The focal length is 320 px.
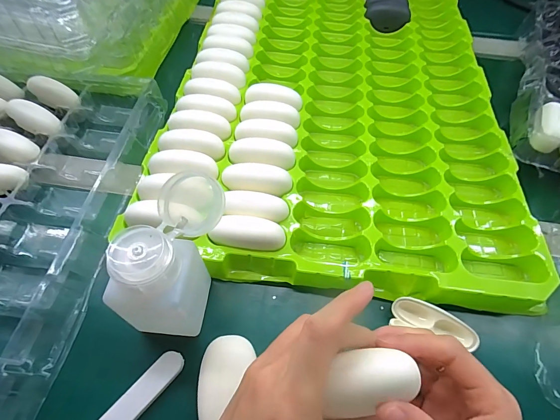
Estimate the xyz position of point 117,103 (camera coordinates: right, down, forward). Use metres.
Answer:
(-0.206, -0.135, 0.401)

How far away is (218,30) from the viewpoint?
0.430 metres

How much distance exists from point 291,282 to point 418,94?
0.975ft

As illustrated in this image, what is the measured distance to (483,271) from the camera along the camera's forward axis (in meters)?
0.300

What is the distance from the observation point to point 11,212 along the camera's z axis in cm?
29.5

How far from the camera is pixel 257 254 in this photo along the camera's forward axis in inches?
10.85

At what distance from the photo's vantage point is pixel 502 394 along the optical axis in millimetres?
168

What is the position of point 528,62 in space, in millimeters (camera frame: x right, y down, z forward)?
(331, -196, 421)

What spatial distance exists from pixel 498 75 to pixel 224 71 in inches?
17.80

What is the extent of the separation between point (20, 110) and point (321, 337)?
1.287ft

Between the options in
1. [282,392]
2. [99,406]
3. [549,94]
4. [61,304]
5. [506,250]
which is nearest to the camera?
[282,392]

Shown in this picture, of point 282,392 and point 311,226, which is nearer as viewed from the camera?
point 282,392

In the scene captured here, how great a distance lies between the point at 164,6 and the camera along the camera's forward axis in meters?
0.461

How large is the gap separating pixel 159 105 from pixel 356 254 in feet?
0.938

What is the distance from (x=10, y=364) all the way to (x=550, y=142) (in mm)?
517

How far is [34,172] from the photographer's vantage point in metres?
0.317

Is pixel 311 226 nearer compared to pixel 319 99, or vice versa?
pixel 311 226

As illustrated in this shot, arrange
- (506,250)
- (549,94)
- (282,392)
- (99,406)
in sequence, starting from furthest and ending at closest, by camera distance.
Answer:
(549,94) > (506,250) > (99,406) > (282,392)

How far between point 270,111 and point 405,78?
0.202 metres

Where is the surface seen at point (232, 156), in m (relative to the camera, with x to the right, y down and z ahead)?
(-0.050, -0.057, 0.334)

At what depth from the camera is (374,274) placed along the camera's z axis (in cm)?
26.8

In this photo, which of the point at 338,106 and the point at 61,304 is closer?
the point at 61,304

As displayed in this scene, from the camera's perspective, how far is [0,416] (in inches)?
8.87
